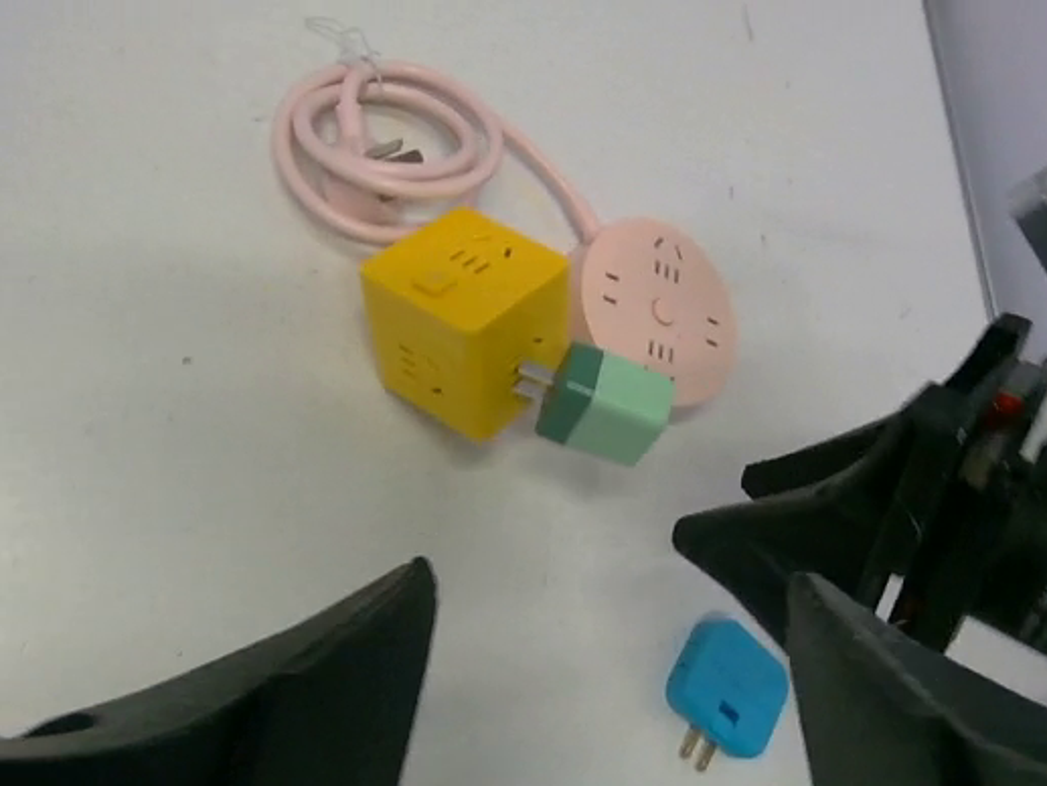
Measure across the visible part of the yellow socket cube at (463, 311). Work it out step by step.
True size ~ 8.0 cm
Edge pixels: (416, 407), (506, 228)
Size in the image = sqrt((506 - 416)**2 + (407 - 228)**2) = 200 px
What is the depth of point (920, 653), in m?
0.102
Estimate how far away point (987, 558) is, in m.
0.209
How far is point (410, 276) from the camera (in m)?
0.292
